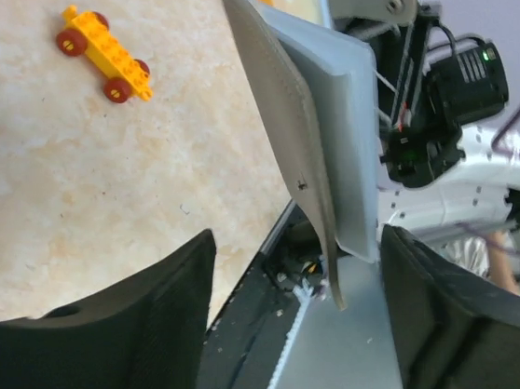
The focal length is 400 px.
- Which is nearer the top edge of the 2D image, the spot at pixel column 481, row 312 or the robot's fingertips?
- the robot's fingertips
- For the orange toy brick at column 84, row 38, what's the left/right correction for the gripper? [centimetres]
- left 23.1 centimetres
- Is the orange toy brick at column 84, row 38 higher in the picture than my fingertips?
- yes
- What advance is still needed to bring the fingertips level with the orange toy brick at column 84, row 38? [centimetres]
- 30.5 centimetres
